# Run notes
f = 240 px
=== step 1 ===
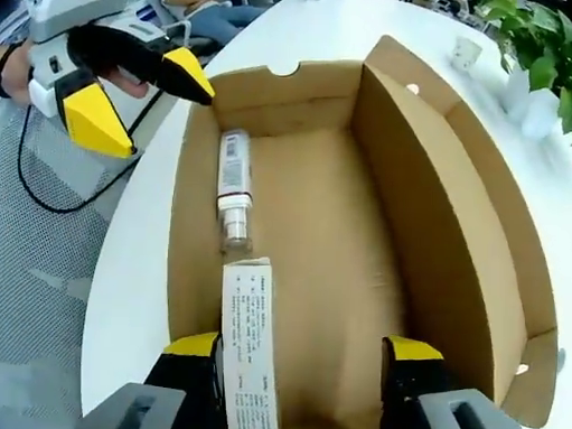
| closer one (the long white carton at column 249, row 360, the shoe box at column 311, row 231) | long white carton |
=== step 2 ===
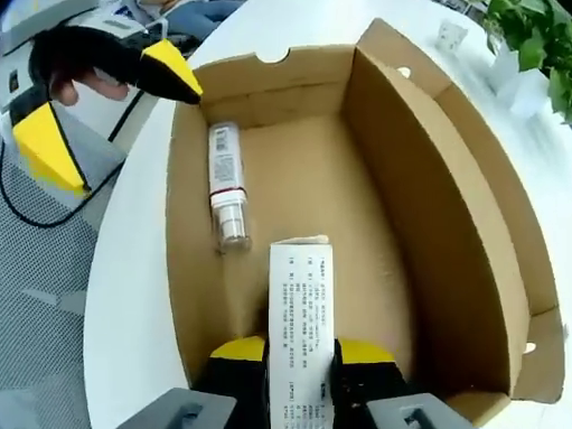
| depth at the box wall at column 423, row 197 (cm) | 14.0 |
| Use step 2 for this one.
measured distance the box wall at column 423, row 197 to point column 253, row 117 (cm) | 17.7 |
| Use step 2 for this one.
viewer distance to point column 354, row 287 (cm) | 17.0 |
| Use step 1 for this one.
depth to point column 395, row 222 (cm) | 18.1 |
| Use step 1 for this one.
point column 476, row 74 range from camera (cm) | 36.7 |
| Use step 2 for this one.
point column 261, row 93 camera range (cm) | 20.3 |
